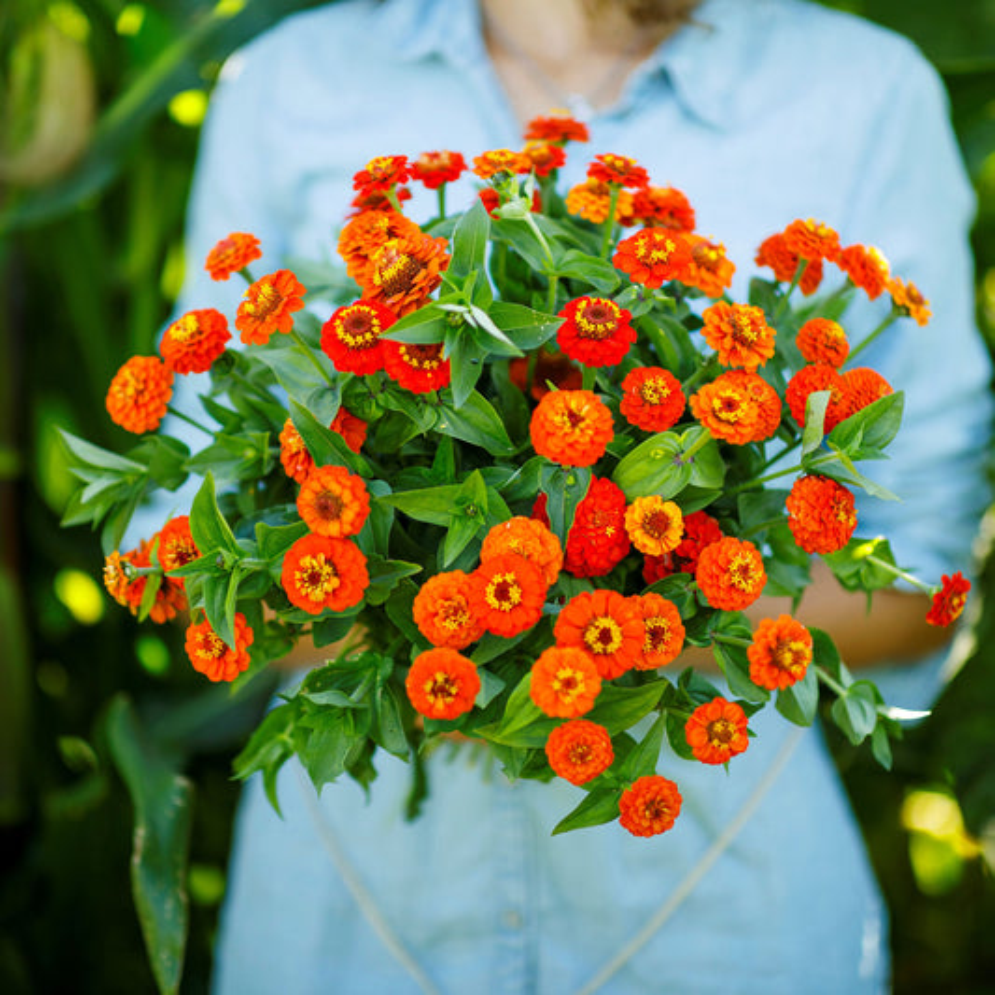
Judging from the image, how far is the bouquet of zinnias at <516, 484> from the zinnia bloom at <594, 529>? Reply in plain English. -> I get 5.1 cm.
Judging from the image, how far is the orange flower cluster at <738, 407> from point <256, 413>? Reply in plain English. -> I get 24.6 cm.
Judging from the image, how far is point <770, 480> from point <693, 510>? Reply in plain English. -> I get 6.6 cm.
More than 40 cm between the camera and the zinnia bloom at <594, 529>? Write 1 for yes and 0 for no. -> 1
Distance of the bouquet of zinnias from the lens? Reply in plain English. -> 69.7 cm.
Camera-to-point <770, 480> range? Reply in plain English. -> Roughly 74.4 cm.
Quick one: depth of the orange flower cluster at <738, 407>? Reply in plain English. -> That's 64.5 cm.
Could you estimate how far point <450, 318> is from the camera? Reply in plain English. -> Close to 65.6 cm.
